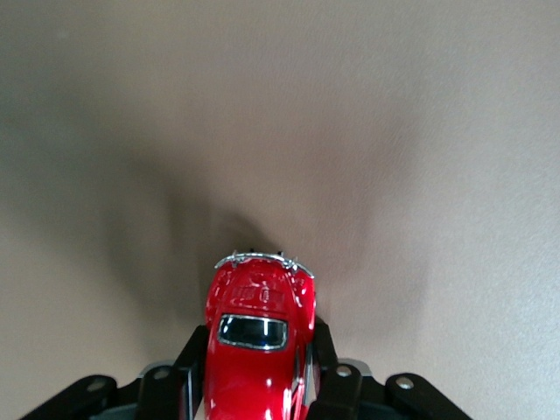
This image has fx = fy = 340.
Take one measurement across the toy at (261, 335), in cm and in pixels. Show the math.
Physical size: about 4.2 cm
Edges: (210, 335), (313, 337)
Size in the image = sqrt((313 - 210)^2 + (337 - 335)^2) = 103 px
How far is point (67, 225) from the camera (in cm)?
16.7
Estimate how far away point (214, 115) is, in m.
0.14
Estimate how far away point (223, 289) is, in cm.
13.3
